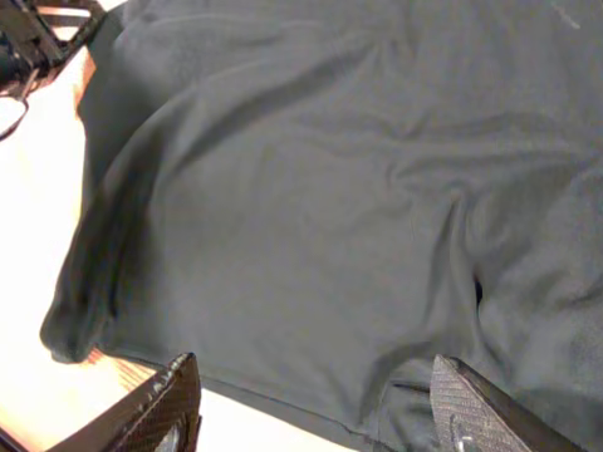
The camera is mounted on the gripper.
Is the separation between the point at column 113, row 309 and the camera under 540 millimeters? Yes or no?
Answer: yes
So how far is the point at column 560, row 391 from the point at column 83, row 295? Use millimeters. Tell me briefly.
Answer: roughly 407 millimeters
In this photo, does the point at column 83, row 295 lie less than 610 millimeters from the point the shot was taken from? Yes or no?
Answer: yes
Estimate how far from the lens the point at column 544, row 284 is. Use millimeters. Tell me briefly.
Answer: That's 260 millimeters.
